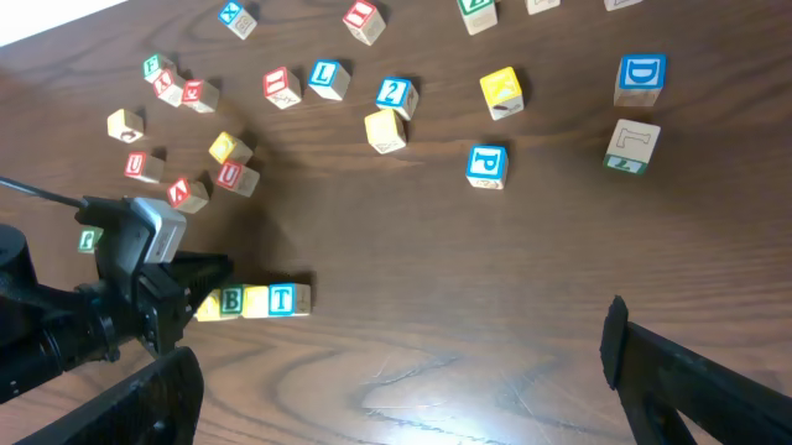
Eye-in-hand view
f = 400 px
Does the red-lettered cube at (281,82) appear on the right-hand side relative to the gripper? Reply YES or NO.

NO.

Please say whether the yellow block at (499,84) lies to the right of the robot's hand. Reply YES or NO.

YES.

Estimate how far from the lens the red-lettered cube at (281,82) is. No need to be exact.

Approximately 44 cm.

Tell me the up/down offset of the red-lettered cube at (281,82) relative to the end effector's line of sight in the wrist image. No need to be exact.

Offset is 3 cm up.

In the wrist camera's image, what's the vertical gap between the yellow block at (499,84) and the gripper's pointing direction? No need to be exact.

Around 3 cm up, I think.

